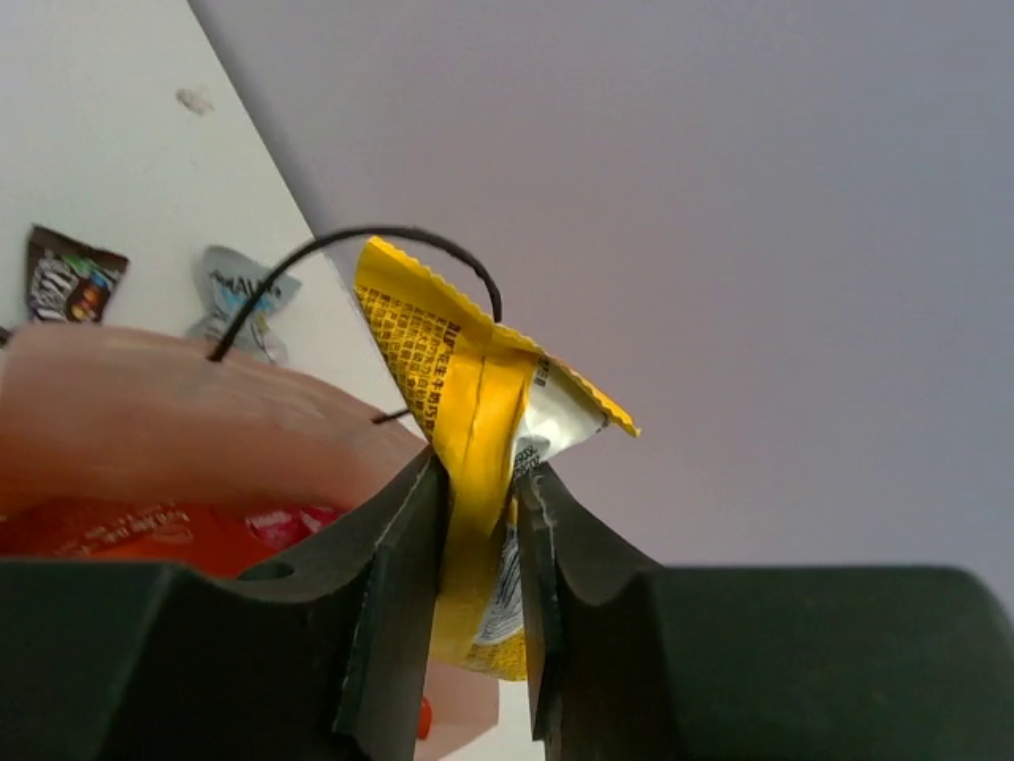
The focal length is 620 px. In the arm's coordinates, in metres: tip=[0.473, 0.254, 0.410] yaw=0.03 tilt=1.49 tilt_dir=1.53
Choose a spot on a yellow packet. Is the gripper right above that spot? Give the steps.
Yellow packet: at (476, 397)
Spot straight below the gripper: (481, 459)
Offset right in the image: about -0.021 m
Offset up in the image: about -0.002 m
Image right, in the arm's axes = (cos(yaw), sin(yaw)) = (cos(0.03), sin(0.03)) = (1.000, 0.030)
Image up, in the arm's axes = (-sin(yaw), cos(yaw)) = (-0.030, 1.000)
Move = offset right * image right + offset up * image up = -0.021 * (1.000, 0.030) + (-0.002) * (-0.030, 1.000) = (-0.021, -0.003) m
Target = tip + move = (0.473, 0.254) + (-0.021, -0.003) = (0.452, 0.251) m
Length of the move = sqrt((-0.021)^2 + (-0.003)^2) = 0.021 m
Lined up (within 0.02 m)? 0.021 >= 0.02, so no
